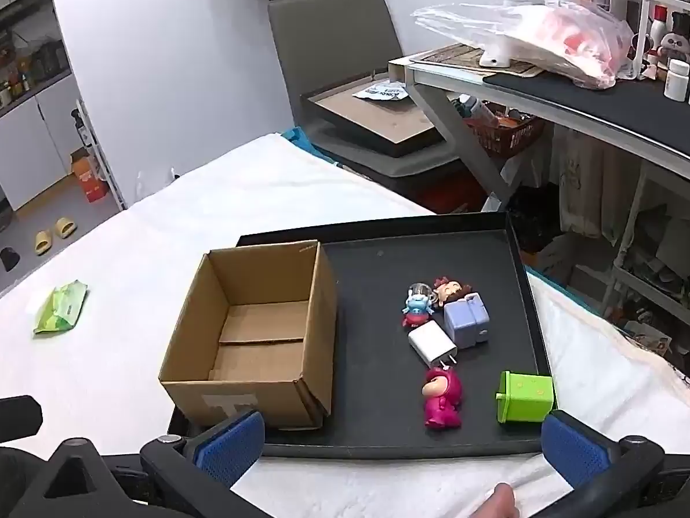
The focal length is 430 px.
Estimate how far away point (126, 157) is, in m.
1.418
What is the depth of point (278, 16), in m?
0.865
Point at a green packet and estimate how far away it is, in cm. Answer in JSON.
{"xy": [58, 314], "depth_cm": 54.0}
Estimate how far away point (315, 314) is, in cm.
41.6
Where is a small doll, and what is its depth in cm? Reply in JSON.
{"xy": [442, 390], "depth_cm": 40.7}
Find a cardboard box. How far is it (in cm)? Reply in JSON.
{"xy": [251, 340], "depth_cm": 49.1}
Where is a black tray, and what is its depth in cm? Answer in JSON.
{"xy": [377, 408], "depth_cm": 43.1}
